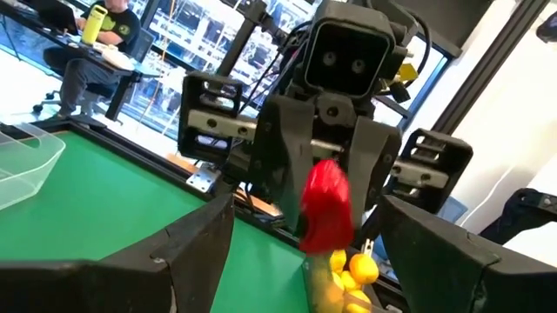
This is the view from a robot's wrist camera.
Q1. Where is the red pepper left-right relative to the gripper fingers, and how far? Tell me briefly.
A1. For the red pepper: 0.6 centimeters to the right.

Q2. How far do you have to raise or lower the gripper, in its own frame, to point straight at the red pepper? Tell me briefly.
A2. Offset is 0.8 centimeters up.

